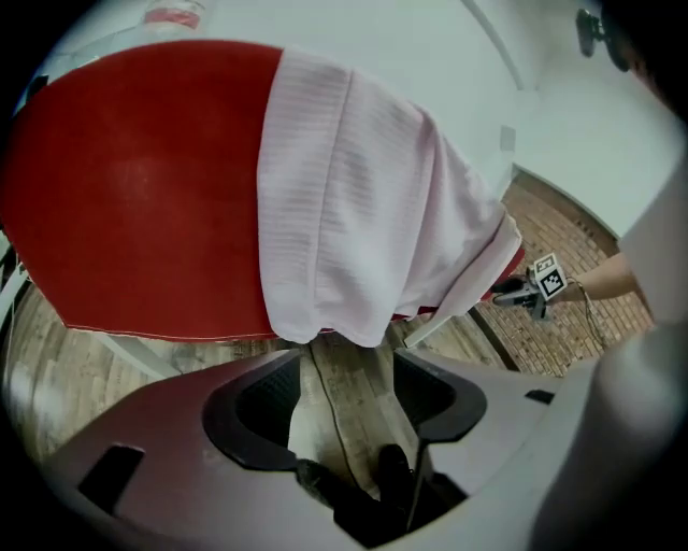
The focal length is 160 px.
How far is it from pixel (326, 363) over to pixel (231, 349), in mm? Digits only. 391
distance from camera to pixel (326, 363), in mm? Digits only. 644
In this picture, how far from the camera is pixel (326, 366), in mm? Digits only. 635
What's the camera depth reading for pixel (231, 349), in mm? Digits only. 520
What is the depth separation between pixel (238, 351) and pixel (488, 313), the farther of the two, in mm? Digits only. 790
So how far away from us is pixel (332, 381) in this picture, in mm? Digits only. 600
How far away from the viewer does pixel (471, 351) sit, in mm? Digits only. 1053
